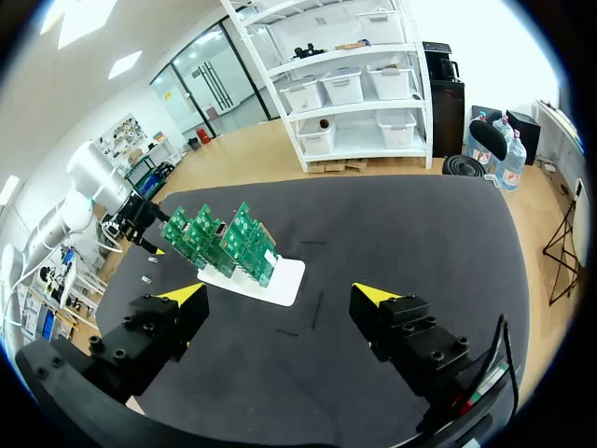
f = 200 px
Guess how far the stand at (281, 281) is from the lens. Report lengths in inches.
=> 12.2
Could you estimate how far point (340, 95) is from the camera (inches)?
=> 45.1
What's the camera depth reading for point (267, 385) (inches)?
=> 7.8
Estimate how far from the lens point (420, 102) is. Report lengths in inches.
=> 36.3
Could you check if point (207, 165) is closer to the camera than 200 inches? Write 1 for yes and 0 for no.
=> 1
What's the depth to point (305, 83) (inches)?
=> 45.7
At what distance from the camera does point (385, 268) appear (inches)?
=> 10.2
